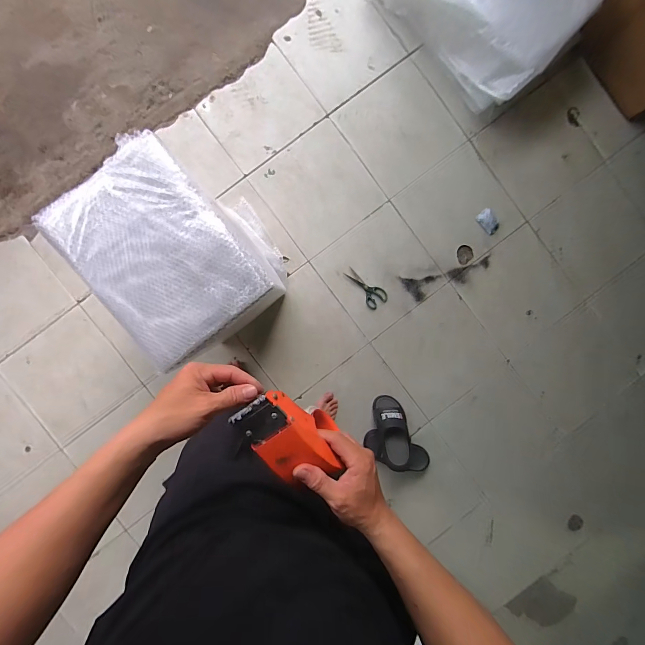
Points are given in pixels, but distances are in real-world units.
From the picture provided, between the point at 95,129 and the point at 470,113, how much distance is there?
1.496m

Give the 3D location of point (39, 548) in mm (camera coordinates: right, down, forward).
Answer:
(-242, 193, 273)

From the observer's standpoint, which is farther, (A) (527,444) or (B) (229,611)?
(A) (527,444)

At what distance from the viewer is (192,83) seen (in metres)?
1.326

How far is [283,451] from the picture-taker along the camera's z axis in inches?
14.95

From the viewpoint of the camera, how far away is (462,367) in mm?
1315

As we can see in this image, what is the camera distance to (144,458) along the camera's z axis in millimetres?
332

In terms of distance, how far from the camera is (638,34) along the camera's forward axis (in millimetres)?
1271

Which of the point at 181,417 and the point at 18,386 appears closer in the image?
the point at 181,417

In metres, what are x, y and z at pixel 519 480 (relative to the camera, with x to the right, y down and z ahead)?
(0.792, 0.638, 1.362)

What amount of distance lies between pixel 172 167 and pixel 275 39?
3.199 ft

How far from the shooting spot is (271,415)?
370mm

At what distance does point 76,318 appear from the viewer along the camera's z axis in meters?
1.248

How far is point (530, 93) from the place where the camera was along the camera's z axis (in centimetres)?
136.5

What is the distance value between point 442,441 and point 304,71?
152.7 centimetres

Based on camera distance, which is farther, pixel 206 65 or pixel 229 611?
pixel 206 65

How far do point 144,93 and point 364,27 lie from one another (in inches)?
35.57

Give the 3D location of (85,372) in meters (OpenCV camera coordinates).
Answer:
(-0.911, 0.195, 1.251)

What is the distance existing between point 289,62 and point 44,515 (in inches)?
61.05

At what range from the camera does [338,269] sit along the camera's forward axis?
1332mm

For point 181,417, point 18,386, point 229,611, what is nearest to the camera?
point 229,611

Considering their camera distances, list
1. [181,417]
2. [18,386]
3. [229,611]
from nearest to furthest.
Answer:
1. [229,611]
2. [181,417]
3. [18,386]

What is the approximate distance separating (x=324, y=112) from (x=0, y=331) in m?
1.502
